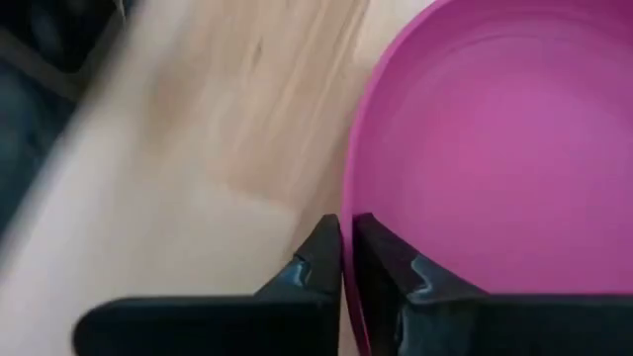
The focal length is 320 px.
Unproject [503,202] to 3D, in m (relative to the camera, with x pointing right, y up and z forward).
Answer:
(0.078, -0.011, 0.133)

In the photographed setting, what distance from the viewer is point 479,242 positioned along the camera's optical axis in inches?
5.12

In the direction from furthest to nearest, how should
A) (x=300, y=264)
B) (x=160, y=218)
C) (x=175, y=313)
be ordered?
1. (x=160, y=218)
2. (x=300, y=264)
3. (x=175, y=313)

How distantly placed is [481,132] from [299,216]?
83mm

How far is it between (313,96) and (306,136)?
0.018 meters

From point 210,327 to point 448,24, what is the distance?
132 mm

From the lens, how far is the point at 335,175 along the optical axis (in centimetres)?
12.7

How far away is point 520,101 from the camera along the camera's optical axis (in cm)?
13.7

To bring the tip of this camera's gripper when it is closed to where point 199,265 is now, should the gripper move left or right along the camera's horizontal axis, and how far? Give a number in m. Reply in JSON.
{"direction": "left", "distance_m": 0.052}

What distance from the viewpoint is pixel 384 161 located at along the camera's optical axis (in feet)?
0.397

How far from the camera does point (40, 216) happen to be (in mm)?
113

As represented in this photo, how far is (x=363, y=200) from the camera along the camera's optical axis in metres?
0.115

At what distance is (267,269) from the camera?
0.118m

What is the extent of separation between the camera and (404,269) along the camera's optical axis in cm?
6.9

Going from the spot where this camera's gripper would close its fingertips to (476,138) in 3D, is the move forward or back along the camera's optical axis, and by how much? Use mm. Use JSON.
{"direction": "forward", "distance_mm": 24}

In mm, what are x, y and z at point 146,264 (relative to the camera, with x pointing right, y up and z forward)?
(-60, -31, 114)

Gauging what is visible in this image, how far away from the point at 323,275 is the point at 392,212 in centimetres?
6.0

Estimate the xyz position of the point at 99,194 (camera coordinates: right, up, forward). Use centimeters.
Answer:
(-7.8, -0.7, 11.6)

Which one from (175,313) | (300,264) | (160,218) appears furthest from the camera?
(160,218)

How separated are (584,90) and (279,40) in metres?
0.134

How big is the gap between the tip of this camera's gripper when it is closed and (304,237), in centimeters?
2.0

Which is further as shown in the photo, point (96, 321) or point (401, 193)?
point (401, 193)

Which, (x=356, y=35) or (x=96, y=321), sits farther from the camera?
(x=356, y=35)

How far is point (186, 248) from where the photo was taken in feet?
0.380

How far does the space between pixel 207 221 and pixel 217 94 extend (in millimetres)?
50

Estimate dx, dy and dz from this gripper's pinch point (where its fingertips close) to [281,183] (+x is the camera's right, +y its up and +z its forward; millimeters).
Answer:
(-24, 16, 15)

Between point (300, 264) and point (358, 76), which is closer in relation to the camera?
point (300, 264)
